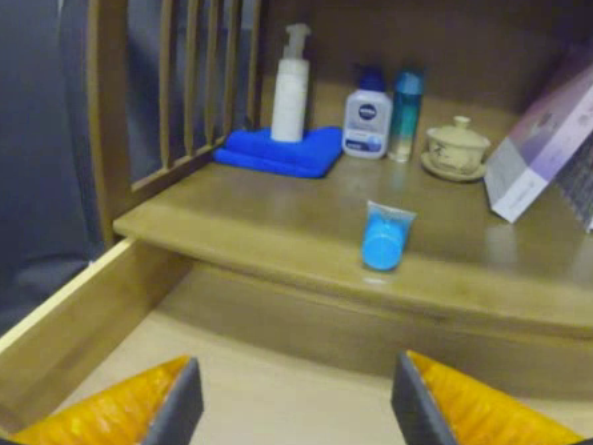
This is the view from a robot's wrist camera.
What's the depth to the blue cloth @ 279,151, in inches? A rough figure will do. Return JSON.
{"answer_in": 20}
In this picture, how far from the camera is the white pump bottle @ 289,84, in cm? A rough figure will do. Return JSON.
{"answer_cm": 56}
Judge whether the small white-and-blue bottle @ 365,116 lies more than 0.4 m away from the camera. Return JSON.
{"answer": true}
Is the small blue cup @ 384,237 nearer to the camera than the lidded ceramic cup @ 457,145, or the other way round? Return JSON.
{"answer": "small blue cup"}
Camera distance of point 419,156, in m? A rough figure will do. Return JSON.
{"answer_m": 0.59}
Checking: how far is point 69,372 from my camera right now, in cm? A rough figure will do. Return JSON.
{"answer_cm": 31}
